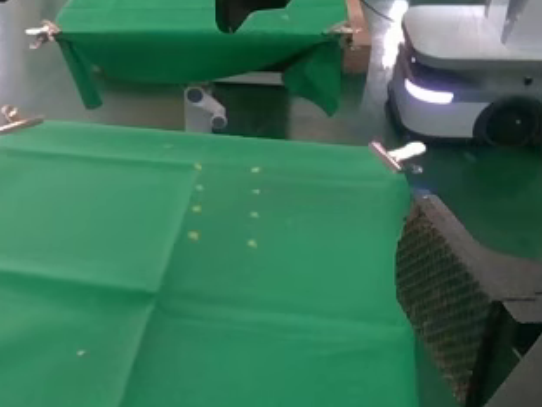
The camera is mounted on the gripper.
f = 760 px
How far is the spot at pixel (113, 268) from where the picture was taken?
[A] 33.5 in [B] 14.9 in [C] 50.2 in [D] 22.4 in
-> A
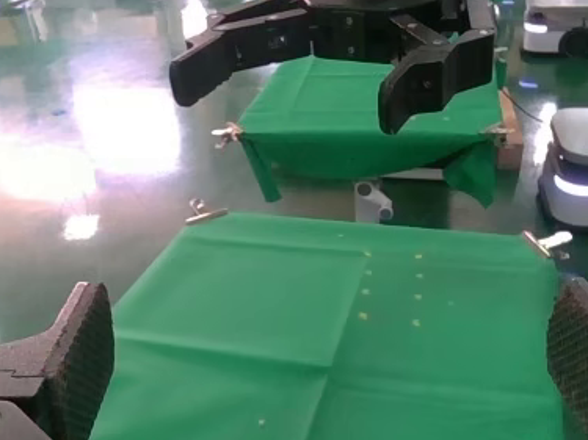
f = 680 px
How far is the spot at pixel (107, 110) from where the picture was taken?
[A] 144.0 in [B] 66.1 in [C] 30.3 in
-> A
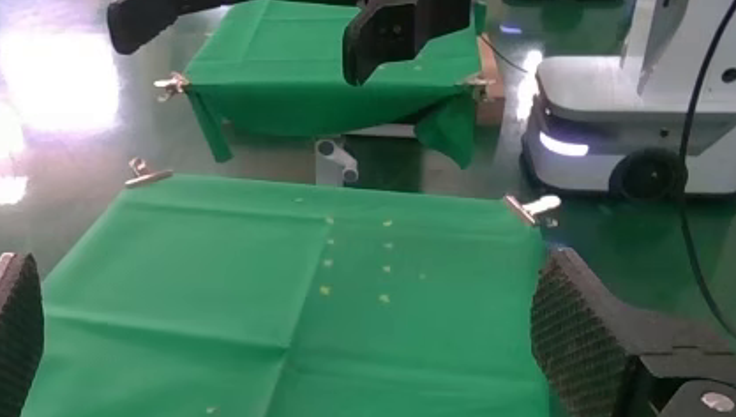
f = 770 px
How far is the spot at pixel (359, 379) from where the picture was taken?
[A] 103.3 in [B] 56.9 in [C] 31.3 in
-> C
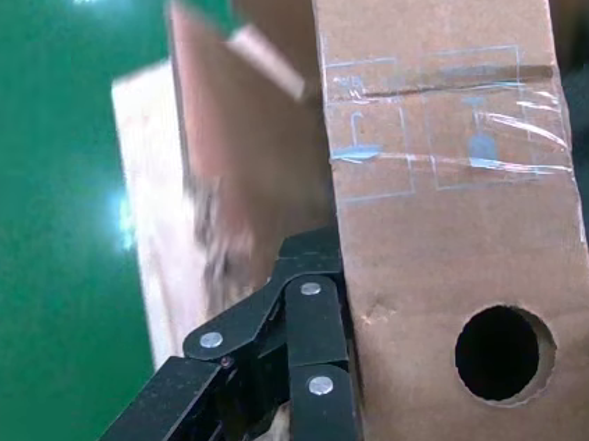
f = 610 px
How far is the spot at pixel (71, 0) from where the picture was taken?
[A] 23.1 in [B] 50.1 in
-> A
